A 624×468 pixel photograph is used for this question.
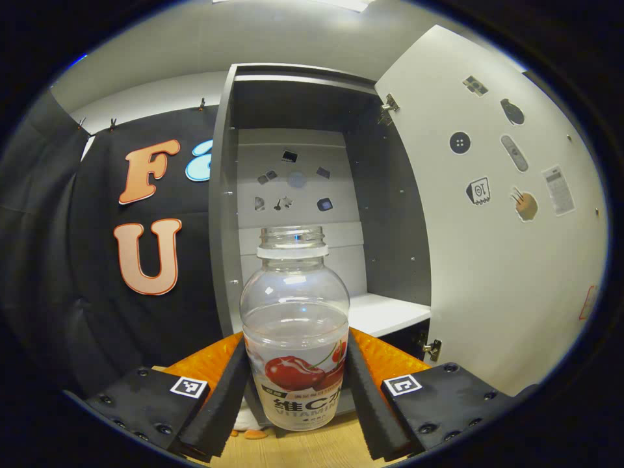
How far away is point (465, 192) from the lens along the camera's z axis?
0.803 feet

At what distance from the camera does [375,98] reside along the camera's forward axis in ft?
1.309

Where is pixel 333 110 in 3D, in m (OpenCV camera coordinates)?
(0.067, -0.390, 0.483)

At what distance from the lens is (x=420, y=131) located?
1.003 ft

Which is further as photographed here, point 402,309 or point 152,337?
point 152,337

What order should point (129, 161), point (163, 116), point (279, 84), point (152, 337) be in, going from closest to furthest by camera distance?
point (279, 84)
point (152, 337)
point (129, 161)
point (163, 116)

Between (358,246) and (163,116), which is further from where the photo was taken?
(163,116)

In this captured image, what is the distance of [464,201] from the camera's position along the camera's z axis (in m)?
0.249

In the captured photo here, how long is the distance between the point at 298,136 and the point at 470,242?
0.605 metres

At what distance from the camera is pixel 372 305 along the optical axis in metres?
0.437

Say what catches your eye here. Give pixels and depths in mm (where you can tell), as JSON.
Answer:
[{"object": "cabinet door", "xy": [498, 247]}, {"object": "bottle", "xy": [296, 325], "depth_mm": 90}, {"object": "wooden table", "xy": [303, 448]}]

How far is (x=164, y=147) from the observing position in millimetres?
678

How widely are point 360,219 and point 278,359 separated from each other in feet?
1.822

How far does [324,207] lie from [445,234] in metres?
0.362

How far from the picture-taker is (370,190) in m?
0.536

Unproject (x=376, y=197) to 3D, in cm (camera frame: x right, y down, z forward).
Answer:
(16.8, -10.6, 51.7)

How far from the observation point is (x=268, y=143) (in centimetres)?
59.1

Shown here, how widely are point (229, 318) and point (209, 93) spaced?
1264 mm
